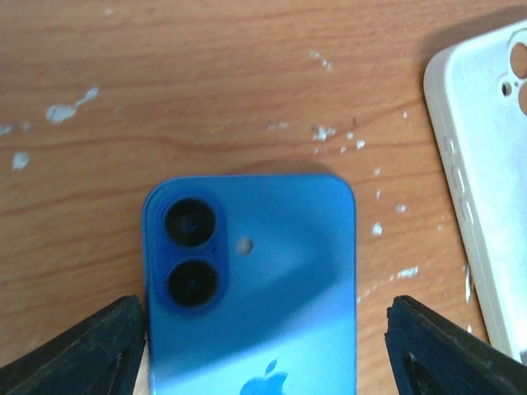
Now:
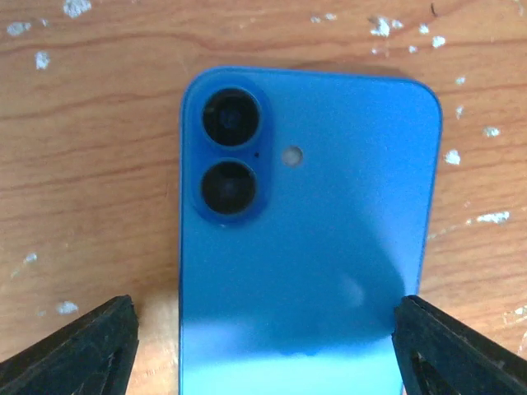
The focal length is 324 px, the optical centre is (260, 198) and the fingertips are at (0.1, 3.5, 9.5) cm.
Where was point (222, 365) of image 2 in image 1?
out of view
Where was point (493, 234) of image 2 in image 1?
[409, 285]
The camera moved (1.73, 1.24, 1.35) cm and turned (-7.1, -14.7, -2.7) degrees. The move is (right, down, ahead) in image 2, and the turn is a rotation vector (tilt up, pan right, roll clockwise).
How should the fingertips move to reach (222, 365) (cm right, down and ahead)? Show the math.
In image 1: out of view, so can't triangulate
Depth ≈ 9.6 cm
Right of the camera = (x - centre x) × depth / focal length = (222 - 260) × 9.6 / 324 = -1.1 cm
Down from the camera = (y - centre y) × depth / focal length = (365 - 198) × 9.6 / 324 = 4.9 cm
From the fingertips = (right, down, depth) - fingertips = (-1.1, 4.9, 9.6) - (0.1, 3.5, 9.5) = (-1.2, 1.4, 0.1) cm
Between the fingers? maybe
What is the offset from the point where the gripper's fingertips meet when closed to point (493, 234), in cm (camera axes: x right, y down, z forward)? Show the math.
In image 1: (409, 285)
Lens distortion: small
Without the rotation = (409, 285) rotated by (7.1, 14.7, 2.7) degrees = (515, 264)
Parallax in y = 264 - 234 = 30 px
Pixels from centre = 264 - 198 = 66 px
Depth = (focal length × move down - pixels from centre × move ahead) / parallax = (324 × 1.24 - 66 × 1.35) / 30 = (401.76 - 89.1) / 30 = 312.66 / 30 = 10.4 cm
Right of the camera = (x - centre x) × depth / focal length = (493 - 260) × 10.4 / 324 = 7.5 cm
Down from the camera = (y - centre y) × depth / focal length = (234 - 198) × 10.4 / 324 = 1.2 cm
From the fingertips = (right, down, depth) - fingertips = (7.5, 1.2, 10.4) - (0.1, 3.5, 9.5) = (7.4, -2.3, 0.9) cm
Between the fingers? no
